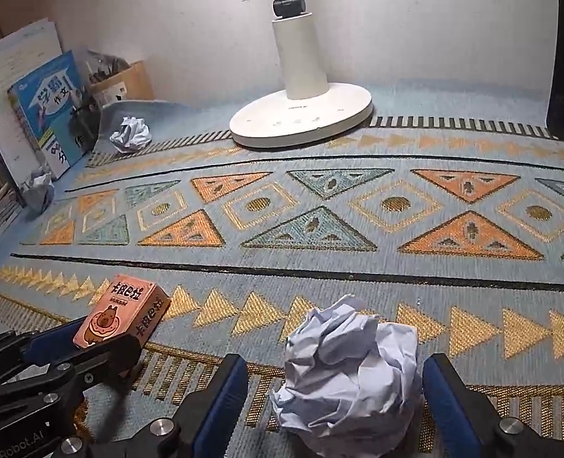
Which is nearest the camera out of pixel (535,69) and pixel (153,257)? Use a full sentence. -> Of pixel (153,257) and pixel (535,69), the one nearer the lens is pixel (153,257).
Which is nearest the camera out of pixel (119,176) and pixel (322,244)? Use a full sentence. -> Of pixel (322,244) and pixel (119,176), the one nearer the lens is pixel (322,244).
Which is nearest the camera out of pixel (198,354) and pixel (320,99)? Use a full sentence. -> Of pixel (320,99) and pixel (198,354), the one nearer the lens is pixel (198,354).
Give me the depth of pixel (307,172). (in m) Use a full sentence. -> Looking through the camera, pixel (307,172) is about 0.260 m away.
